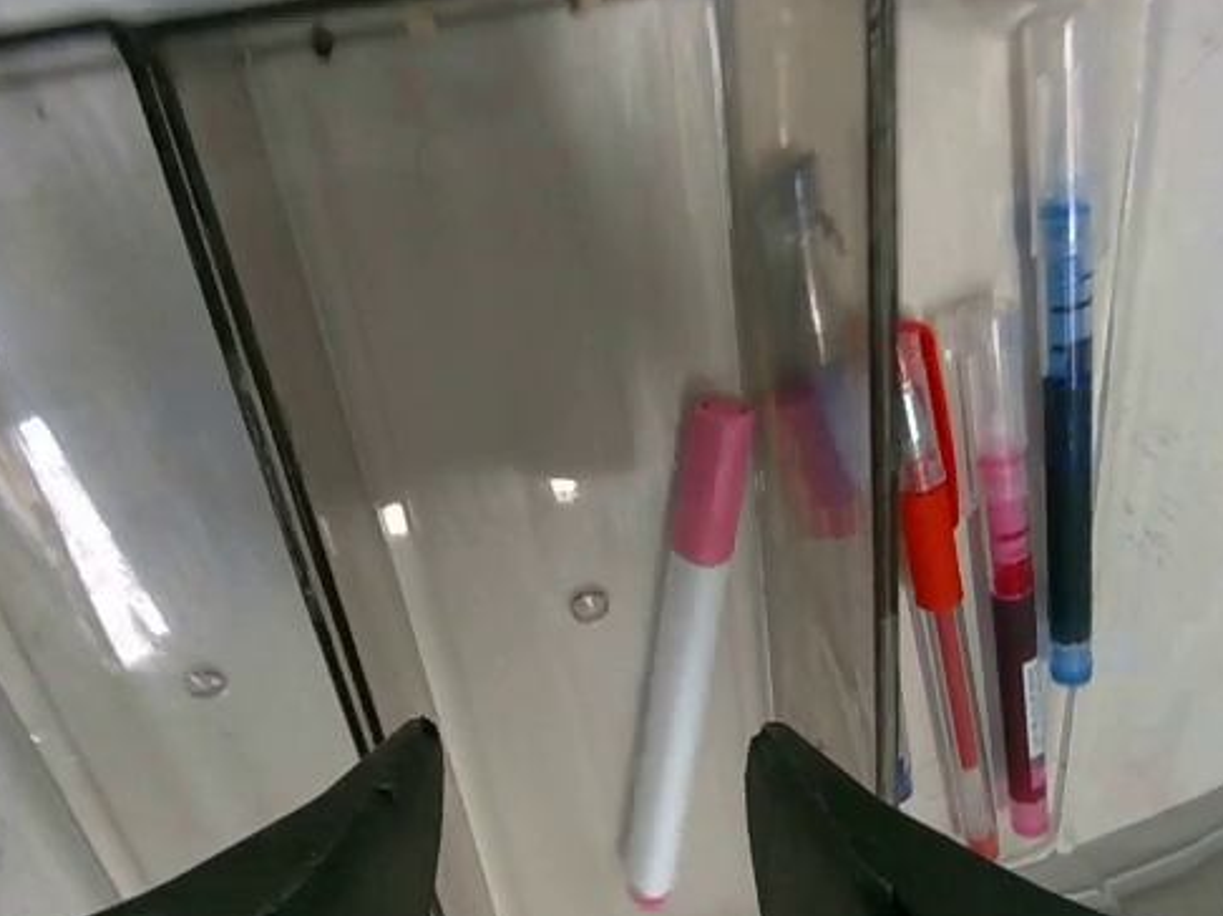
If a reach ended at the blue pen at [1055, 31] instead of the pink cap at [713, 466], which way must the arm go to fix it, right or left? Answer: left
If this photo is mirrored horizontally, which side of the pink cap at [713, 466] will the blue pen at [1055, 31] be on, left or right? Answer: left
